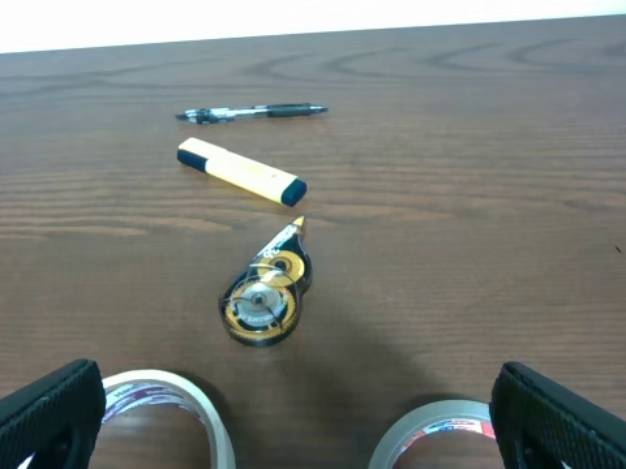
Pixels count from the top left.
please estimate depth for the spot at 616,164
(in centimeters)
I'd estimate 34 cm.
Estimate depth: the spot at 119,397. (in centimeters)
It's about 21 cm away.
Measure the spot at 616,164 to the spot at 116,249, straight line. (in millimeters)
385 mm or so.
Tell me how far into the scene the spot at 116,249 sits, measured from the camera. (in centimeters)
29 cm.
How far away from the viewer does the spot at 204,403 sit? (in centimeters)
Somewhere near 19 cm.
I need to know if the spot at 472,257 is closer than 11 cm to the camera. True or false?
false
